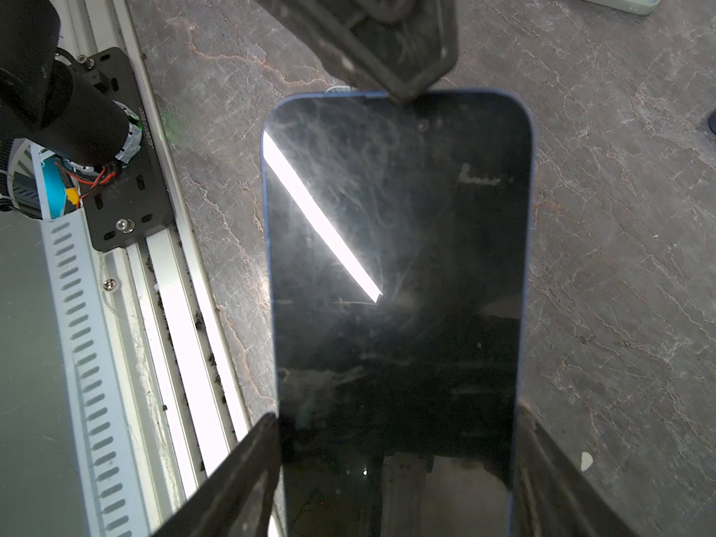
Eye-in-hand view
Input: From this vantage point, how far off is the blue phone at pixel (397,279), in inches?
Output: 3.2 in
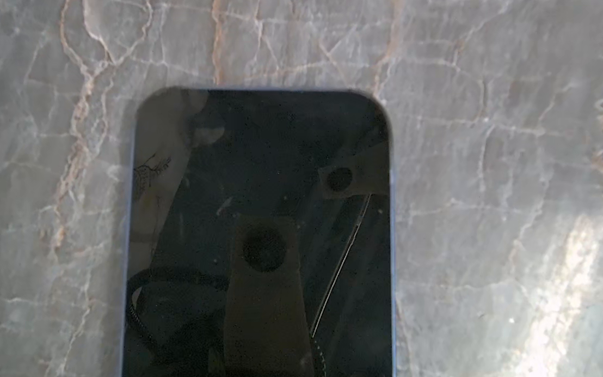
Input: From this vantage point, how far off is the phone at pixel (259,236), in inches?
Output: 3.8 in
